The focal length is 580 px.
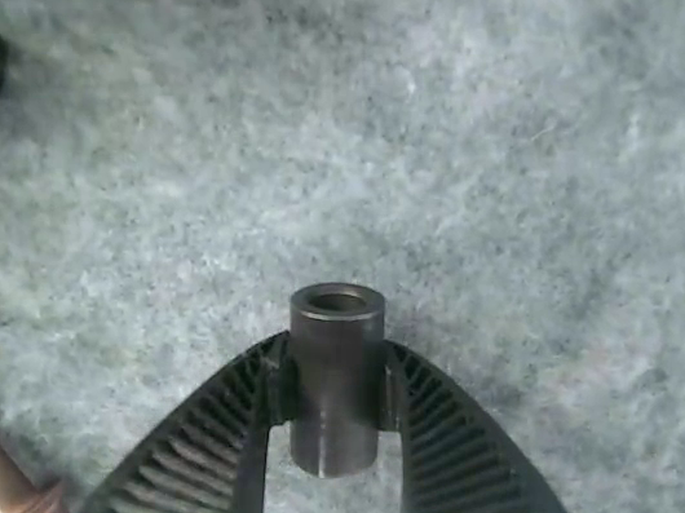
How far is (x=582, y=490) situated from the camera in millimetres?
137

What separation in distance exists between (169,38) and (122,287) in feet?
0.18

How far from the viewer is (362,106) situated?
124 millimetres

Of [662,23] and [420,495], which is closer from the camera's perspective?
[420,495]

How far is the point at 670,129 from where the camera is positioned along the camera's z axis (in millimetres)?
123

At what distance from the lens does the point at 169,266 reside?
13.0 centimetres

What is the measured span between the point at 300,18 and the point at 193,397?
0.08 meters

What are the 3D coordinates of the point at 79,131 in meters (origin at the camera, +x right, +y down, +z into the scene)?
(-0.055, -0.026, 0.125)

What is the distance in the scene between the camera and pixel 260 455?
10.0 centimetres

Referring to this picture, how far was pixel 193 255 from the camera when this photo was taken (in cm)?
12.9

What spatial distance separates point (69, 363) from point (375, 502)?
0.252 feet

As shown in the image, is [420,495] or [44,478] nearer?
[420,495]

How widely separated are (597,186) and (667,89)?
0.081 ft

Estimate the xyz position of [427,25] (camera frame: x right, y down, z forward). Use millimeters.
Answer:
(18, -48, 121)

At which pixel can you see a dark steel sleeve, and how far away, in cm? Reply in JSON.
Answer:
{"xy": [335, 402], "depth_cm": 11.4}

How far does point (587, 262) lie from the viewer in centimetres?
12.9

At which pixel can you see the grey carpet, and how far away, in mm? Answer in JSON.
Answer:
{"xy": [568, 145], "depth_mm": 124}

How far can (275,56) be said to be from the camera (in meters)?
0.12

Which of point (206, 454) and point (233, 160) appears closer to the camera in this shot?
point (206, 454)
